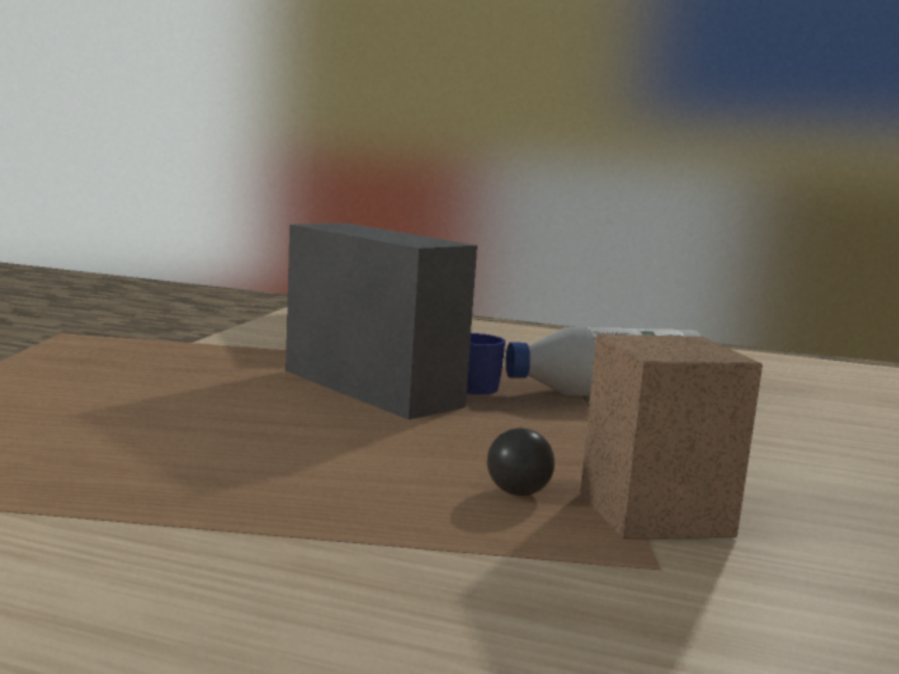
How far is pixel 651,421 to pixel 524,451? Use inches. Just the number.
3.1

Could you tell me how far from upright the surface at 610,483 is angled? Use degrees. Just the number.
0

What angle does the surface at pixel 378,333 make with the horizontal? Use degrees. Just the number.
90

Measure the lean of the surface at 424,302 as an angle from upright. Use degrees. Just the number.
0

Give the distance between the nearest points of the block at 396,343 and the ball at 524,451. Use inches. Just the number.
5.0

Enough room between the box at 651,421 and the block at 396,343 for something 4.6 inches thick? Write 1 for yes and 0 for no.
1

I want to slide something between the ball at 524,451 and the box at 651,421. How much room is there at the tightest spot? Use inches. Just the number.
0.7

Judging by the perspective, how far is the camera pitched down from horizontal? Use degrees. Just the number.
12

